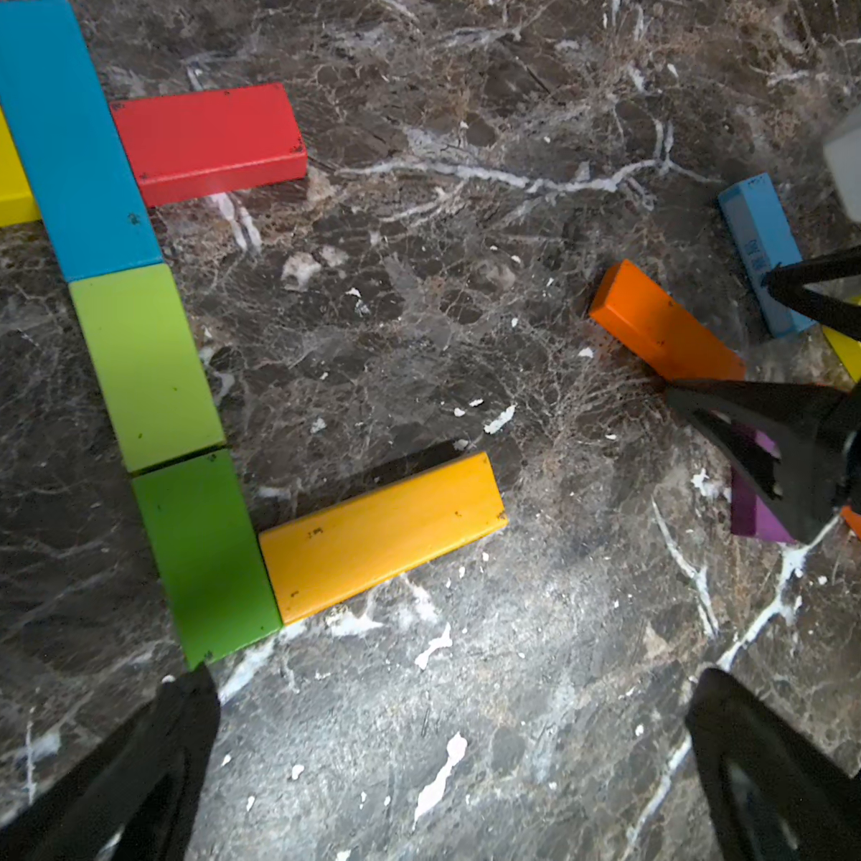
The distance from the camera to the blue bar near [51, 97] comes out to 15.7 cm.
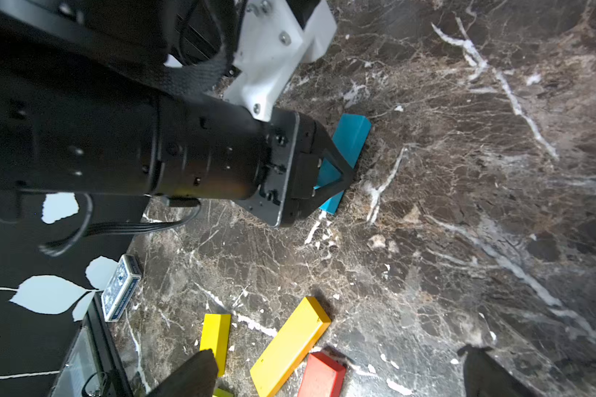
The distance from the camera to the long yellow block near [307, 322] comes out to 21.4 cm.
